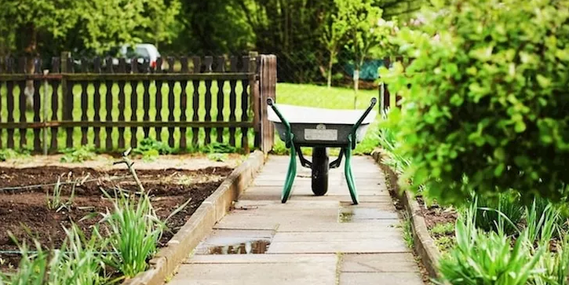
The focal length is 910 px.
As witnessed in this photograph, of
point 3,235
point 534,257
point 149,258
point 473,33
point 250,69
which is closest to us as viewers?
point 473,33

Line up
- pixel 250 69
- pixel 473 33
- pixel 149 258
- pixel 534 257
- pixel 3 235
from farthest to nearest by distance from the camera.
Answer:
1. pixel 250 69
2. pixel 3 235
3. pixel 149 258
4. pixel 534 257
5. pixel 473 33

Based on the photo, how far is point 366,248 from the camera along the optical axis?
5.83 meters

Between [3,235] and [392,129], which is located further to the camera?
[3,235]

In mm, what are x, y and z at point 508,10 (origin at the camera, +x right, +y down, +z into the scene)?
(878, -516, 3528)

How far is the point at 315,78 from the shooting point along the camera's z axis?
28.0 m

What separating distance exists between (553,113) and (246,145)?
8058 mm

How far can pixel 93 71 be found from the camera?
1159cm

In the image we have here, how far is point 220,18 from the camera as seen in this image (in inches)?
1364

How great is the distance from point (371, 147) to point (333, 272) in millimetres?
6451

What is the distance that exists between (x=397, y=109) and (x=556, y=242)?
2203mm

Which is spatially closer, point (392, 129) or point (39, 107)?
point (392, 129)

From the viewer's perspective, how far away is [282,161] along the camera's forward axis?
10.9 m

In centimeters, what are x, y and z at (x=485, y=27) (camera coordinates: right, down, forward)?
(79, -45, 355)

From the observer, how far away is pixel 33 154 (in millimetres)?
11508

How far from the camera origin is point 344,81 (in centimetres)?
2823

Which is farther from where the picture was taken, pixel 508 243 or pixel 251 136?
pixel 251 136

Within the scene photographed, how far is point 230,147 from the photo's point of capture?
37.3ft

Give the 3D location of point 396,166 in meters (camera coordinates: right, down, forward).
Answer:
(1.09, 0.23, 8.84)

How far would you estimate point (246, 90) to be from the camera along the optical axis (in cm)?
1131

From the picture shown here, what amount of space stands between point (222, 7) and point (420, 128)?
3127 centimetres

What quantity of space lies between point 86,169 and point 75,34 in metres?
19.4

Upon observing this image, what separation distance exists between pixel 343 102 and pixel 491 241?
47.7 feet
